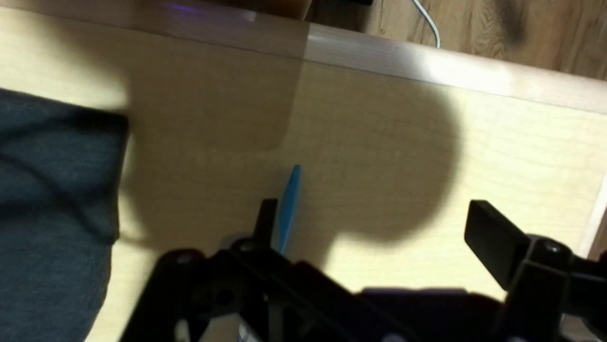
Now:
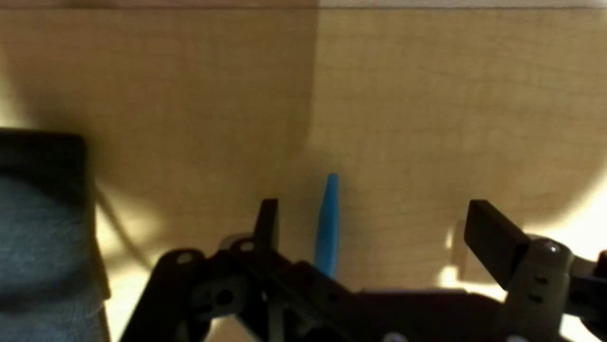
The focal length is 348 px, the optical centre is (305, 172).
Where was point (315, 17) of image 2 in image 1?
[300, 65]
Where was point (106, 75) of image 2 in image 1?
[151, 77]
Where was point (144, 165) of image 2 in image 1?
[166, 143]
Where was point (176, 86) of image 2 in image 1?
[199, 93]
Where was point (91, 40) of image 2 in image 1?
[145, 53]
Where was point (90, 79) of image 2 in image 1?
[139, 78]
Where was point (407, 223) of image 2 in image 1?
[340, 205]
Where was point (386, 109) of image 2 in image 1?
[335, 129]
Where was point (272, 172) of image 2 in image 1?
[256, 160]
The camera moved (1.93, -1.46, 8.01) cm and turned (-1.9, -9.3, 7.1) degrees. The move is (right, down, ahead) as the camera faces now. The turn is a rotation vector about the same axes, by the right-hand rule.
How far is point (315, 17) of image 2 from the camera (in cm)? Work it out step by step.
In image 1: (300, 65)
Lens distortion: small
With the camera's turn undone = (300, 65) rotated by (1.9, 9.3, -7.1) degrees = (343, 49)
Disparity in y = 49 − 17 = 32 px
Pixels from centre = 49 − 172 = -123 px
Depth = (focal length × move down − pixels from centre × move ahead) ÷ disparity = (348 × (-1.46) − (-123) × 8.01) ÷ 32 = (-508.08 − (-985.23)) ÷ 32 = 477.15 ÷ 32 = 14.9 cm
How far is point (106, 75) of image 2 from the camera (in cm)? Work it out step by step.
In image 1: (151, 77)
Lens distortion: small
With the camera's turn undone = (151, 77) rotated by (1.9, 9.3, -7.1) degrees = (203, 86)
Disparity in x = 203 − 106 = 97 px
Pixels from centre = 203 − 305 = -102 px
Depth = (focal length × move right − pixels from centre × move ahead) ÷ disparity = (348 × 1.93 − (-102) × 8.01) ÷ 97 = (671.64 − (-817.02)) ÷ 97 = 1488.66 ÷ 97 = 15.3 cm
